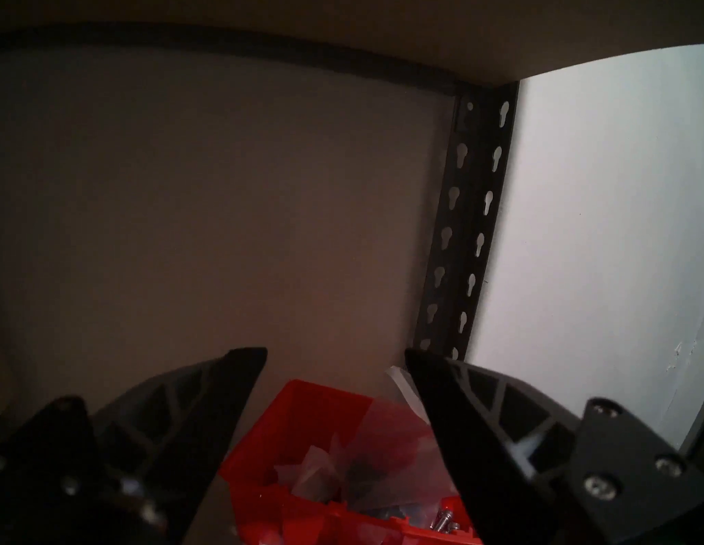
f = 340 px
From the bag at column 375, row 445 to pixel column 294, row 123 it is 9 inches.
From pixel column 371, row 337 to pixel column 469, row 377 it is 10 inches.
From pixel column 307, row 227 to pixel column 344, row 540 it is 9 inches.
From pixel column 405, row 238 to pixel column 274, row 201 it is 5 inches.
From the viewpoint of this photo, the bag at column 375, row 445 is 8 inches away.
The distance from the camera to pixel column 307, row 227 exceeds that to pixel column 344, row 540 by 5 inches.
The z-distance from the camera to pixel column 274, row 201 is 11 inches.
